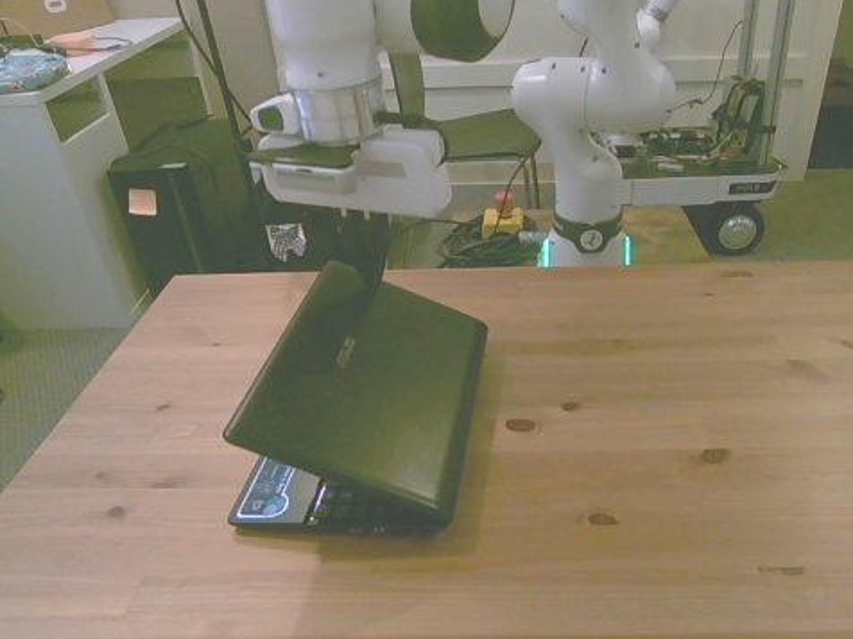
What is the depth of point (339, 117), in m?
0.625
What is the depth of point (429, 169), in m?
0.645
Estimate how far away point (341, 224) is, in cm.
72.9
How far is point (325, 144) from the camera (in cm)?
65.6
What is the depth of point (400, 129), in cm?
64.7
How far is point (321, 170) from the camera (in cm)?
69.1
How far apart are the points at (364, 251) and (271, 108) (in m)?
0.166
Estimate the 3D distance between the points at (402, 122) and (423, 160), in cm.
4.0
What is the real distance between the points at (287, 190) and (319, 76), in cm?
15.2
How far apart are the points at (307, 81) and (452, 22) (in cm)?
13.5
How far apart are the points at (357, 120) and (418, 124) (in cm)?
5.5
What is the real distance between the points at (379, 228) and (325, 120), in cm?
13.6
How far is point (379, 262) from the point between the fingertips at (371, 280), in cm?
2.6
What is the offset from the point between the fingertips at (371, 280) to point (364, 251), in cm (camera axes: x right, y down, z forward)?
-0.2, -2.8, -3.5
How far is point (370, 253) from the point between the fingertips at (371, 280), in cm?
4.5
